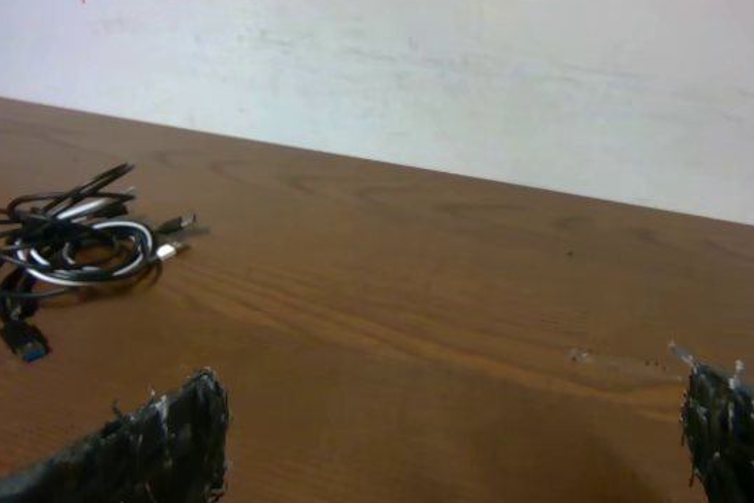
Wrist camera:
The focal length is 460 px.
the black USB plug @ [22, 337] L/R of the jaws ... Left
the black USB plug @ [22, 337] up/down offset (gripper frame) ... 115 mm down
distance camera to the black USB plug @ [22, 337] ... 310 mm
